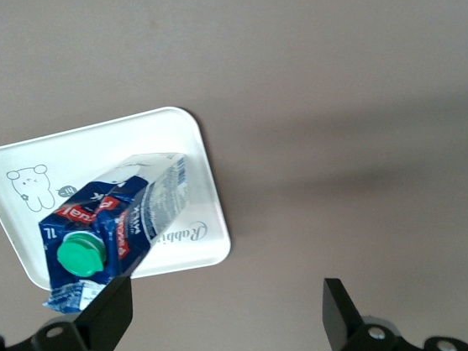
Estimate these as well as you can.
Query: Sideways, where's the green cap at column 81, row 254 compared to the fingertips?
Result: 112 millimeters to the left
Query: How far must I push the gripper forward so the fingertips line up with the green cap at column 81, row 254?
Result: about 69 millimeters
